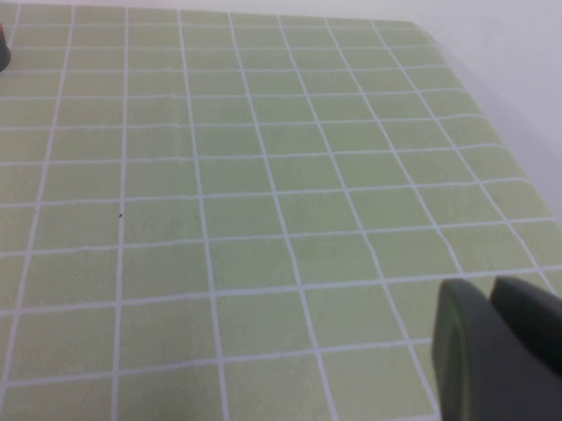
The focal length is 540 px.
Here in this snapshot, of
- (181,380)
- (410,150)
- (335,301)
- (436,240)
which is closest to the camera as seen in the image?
(181,380)

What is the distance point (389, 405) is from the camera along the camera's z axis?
0.256 metres

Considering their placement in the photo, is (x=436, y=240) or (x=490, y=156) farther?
(x=490, y=156)

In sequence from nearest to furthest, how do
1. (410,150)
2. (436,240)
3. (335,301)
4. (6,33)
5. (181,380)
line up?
(181,380)
(335,301)
(436,240)
(410,150)
(6,33)

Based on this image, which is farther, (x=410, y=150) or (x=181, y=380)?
(x=410, y=150)

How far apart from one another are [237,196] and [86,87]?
17.1 centimetres

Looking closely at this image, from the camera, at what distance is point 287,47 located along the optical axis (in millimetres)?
519

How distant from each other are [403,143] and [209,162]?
15.1cm

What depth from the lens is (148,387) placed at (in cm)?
24.9

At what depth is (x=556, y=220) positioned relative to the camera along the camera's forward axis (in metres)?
0.373

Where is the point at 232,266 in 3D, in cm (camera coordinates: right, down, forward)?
(-2.7, 3.2, 30.7)

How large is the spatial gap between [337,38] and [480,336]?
0.493 meters

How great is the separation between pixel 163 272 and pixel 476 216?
20.7 centimetres

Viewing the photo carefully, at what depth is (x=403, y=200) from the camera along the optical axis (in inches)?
14.52

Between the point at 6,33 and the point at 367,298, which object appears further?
the point at 6,33

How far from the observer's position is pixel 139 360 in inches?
10.14

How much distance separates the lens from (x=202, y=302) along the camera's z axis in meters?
0.287

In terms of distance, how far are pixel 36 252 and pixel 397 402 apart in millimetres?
205

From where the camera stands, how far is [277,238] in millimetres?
328

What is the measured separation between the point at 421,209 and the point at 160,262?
0.174 m

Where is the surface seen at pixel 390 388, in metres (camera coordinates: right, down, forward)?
(0.052, 0.085, 0.262)

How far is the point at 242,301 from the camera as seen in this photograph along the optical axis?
11.44 inches

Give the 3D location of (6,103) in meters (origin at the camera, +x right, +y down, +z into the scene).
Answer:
(-0.201, -0.079, 0.402)
